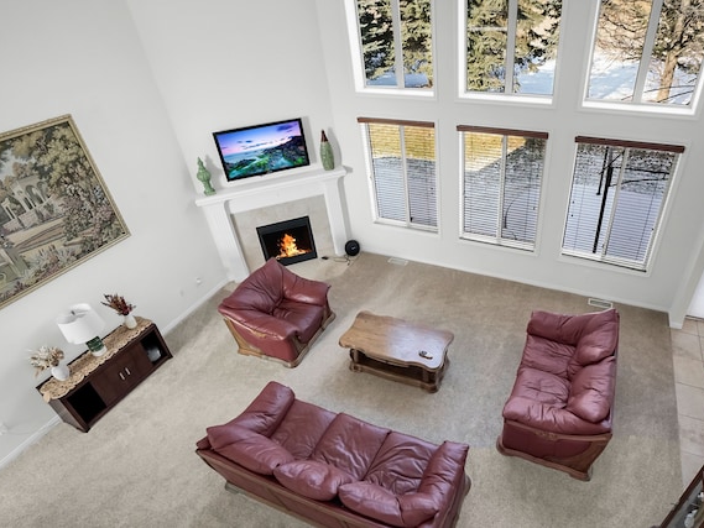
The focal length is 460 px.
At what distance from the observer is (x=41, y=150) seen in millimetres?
4807

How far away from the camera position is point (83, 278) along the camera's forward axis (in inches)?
212

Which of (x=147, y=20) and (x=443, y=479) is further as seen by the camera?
(x=147, y=20)

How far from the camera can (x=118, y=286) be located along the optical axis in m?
5.78

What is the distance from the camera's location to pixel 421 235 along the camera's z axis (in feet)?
22.6

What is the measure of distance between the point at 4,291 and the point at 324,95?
4.36m

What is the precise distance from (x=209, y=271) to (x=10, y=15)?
3803mm

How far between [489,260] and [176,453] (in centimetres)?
464

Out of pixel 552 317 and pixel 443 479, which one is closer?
pixel 443 479

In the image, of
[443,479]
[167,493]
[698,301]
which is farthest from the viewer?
[698,301]

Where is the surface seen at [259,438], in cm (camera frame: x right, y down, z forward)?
(-77, 145, 383)

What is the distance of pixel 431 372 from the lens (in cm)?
496

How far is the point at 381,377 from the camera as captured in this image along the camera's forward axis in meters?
5.28

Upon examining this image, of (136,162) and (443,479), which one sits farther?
(136,162)

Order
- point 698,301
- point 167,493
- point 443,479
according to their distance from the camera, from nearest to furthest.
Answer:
point 443,479, point 167,493, point 698,301

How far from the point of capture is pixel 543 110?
16.8 feet

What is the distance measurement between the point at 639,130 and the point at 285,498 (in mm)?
4852

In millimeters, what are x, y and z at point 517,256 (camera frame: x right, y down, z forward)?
(2248, -101, 6292)

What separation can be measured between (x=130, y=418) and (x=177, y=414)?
0.56 m

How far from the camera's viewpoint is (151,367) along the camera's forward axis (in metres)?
5.78

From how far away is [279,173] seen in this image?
6622 mm

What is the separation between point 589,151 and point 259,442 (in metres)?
4.60

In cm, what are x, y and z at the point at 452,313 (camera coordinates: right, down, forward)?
(132, 65, 610)
